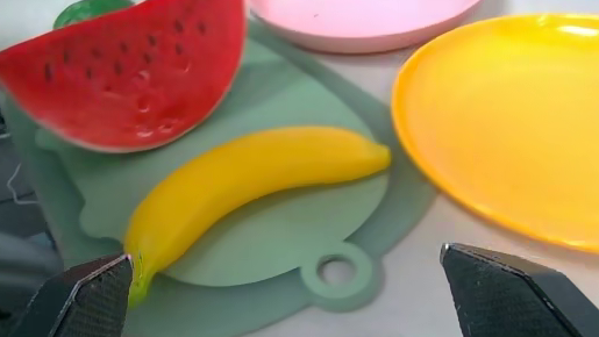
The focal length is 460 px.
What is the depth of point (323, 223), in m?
0.239
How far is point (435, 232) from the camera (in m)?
0.227
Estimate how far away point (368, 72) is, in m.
0.317
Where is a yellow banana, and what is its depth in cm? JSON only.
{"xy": [248, 167], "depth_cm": 23.4}
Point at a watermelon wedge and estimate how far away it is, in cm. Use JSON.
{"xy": [122, 80], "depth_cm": 27.1}
